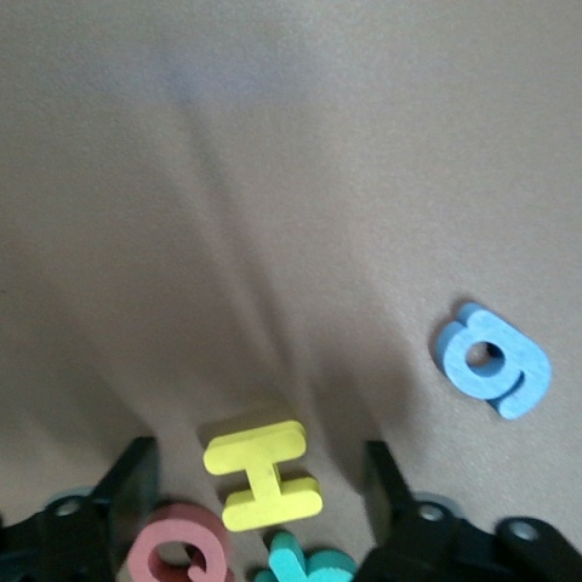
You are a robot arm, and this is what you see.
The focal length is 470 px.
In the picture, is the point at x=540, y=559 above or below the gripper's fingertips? below
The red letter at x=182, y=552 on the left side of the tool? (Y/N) Y
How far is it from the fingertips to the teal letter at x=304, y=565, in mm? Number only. 32
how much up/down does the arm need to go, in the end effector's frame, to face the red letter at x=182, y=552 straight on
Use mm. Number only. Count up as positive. -23
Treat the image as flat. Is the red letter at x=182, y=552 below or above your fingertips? below
